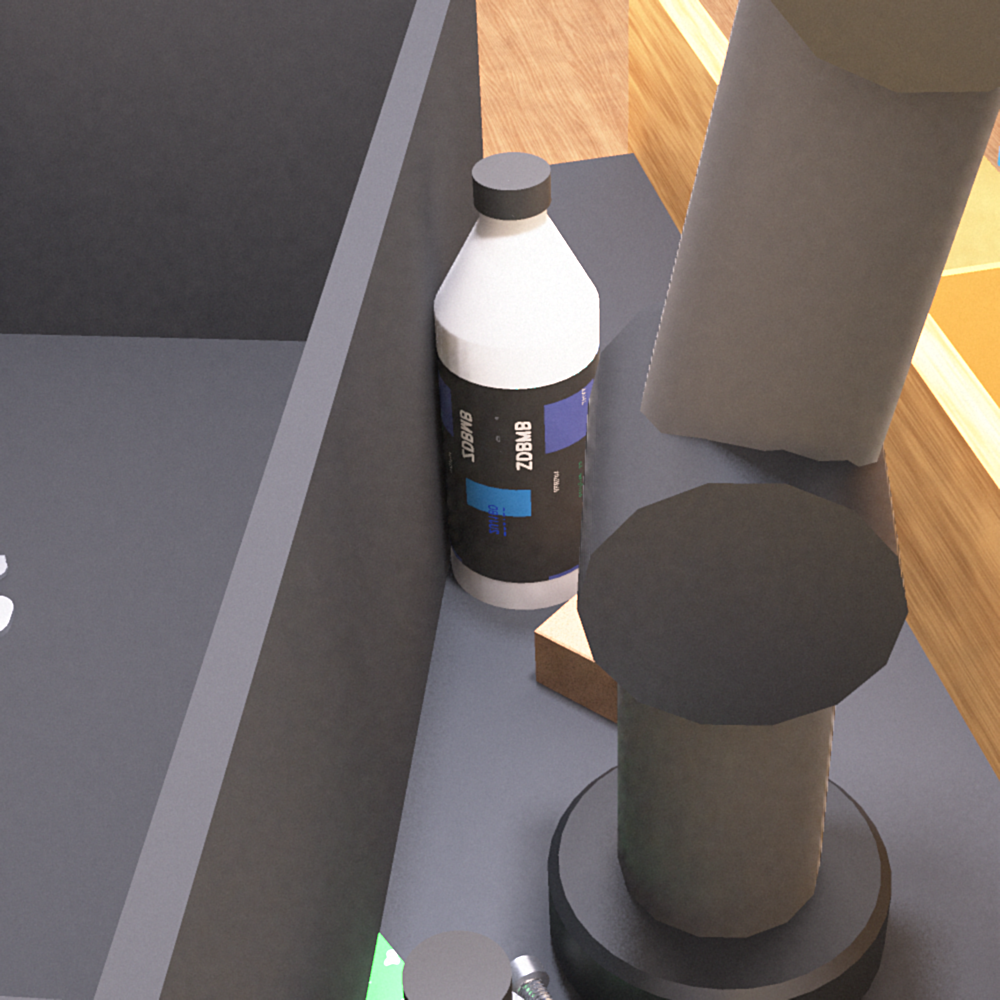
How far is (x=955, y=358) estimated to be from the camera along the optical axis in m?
0.757

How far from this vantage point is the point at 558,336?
2.441ft

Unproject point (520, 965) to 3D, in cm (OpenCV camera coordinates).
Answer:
(0.7, 15.9, 65.8)

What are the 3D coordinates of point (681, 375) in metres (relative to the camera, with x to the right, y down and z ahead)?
(0.049, -0.034, 0.517)

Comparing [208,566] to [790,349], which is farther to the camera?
[208,566]

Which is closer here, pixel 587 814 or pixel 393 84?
pixel 587 814

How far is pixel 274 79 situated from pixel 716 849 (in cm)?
45.6

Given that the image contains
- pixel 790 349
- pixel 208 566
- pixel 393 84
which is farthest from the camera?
pixel 208 566

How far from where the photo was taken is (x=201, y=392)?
37.69 inches

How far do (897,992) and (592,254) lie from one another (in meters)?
0.503

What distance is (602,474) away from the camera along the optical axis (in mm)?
544

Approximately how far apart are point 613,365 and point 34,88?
0.448 meters

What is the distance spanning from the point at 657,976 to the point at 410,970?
13.3 centimetres

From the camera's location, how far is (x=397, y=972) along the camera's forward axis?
0.675m

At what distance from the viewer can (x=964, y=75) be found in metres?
0.427

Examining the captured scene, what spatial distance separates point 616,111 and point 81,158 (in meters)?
1.986

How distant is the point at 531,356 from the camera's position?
74.4cm

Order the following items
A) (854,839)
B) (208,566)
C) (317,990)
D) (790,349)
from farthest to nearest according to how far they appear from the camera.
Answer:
(208,566)
(854,839)
(317,990)
(790,349)

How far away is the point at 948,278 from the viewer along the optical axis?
6.523 feet

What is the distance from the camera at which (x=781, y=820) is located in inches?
23.99

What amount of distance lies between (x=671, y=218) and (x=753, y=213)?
609mm

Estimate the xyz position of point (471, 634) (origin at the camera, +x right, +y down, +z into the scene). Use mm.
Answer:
(-12, 57, 814)
